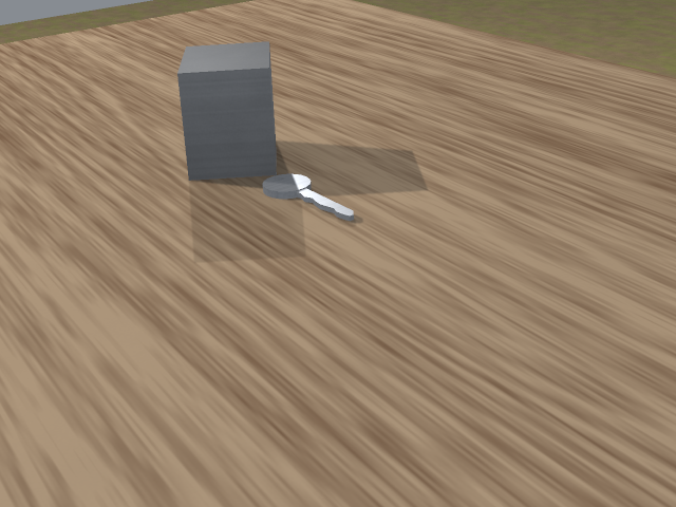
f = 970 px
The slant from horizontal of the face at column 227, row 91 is 90 degrees.
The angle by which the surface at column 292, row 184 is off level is 0 degrees.
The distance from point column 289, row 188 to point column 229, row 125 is 39 millimeters.
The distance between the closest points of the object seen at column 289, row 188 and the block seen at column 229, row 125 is 8 millimeters.
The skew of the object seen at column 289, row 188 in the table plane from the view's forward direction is 45 degrees.
